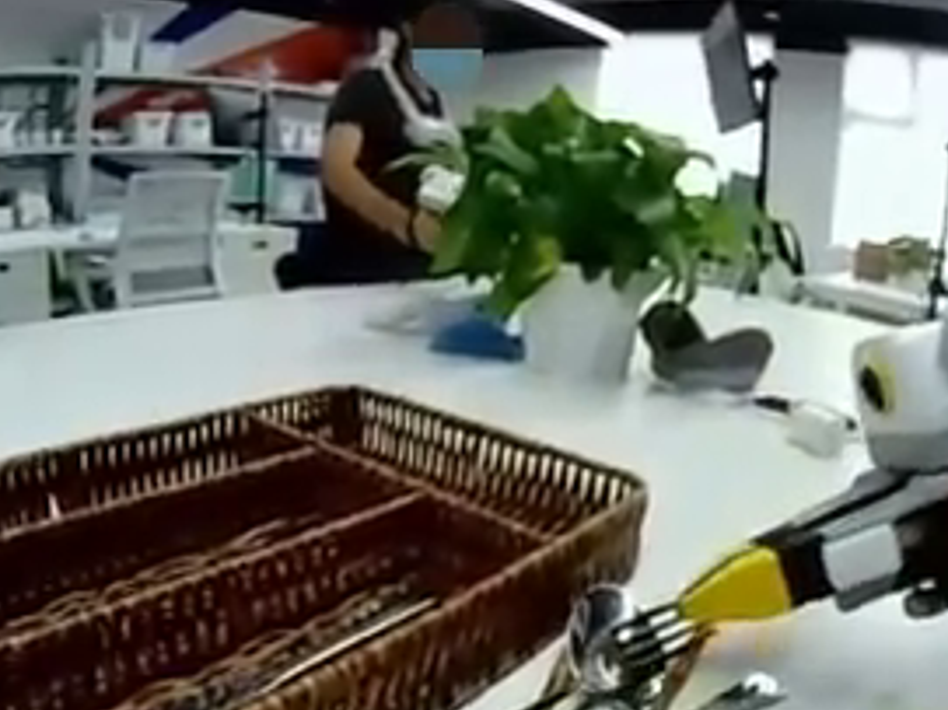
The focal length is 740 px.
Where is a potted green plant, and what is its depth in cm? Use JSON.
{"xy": [578, 218], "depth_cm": 70.8}
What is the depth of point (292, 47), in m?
4.198
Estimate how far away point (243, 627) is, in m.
0.301
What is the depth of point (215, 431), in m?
0.459
